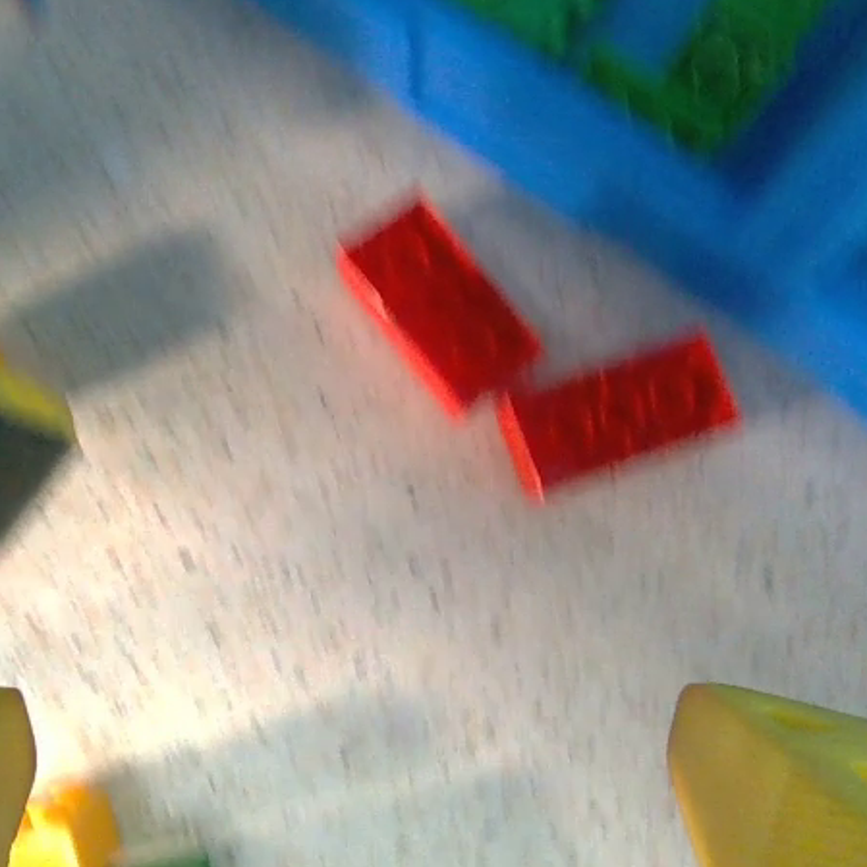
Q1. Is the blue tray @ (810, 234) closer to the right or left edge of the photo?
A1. Right

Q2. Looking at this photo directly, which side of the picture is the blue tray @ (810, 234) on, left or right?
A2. Right

